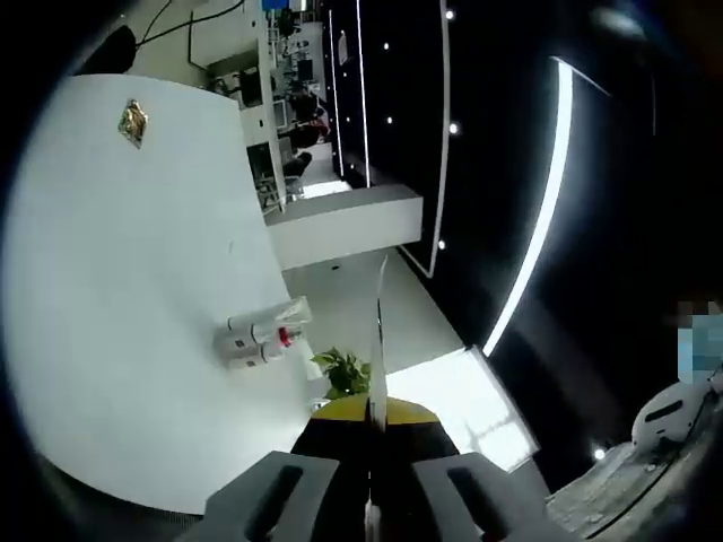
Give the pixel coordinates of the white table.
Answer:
(124,294)

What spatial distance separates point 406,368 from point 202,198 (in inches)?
107.64

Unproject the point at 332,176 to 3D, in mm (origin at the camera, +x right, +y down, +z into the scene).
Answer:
(-1055, -2878, 5783)

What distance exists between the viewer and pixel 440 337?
305.6 centimetres

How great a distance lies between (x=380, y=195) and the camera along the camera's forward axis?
3.030 metres

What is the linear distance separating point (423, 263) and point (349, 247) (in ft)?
4.253

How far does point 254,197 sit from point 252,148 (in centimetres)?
197.1

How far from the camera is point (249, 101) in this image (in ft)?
6.268

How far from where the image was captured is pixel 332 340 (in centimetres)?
297.7

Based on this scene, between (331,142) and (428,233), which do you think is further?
(331,142)

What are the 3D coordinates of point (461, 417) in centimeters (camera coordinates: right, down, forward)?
(99.4, 147.2, 225.1)

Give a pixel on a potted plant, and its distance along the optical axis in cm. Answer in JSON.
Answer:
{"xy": [342, 370], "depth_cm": 116.9}

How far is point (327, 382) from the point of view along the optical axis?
1150 millimetres

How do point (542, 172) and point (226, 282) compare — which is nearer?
point (226, 282)

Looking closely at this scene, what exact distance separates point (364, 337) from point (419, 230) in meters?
1.670

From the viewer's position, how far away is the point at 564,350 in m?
1.704

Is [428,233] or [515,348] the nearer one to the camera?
[515,348]

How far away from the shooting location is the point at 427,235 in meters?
3.433

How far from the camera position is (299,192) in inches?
131.43
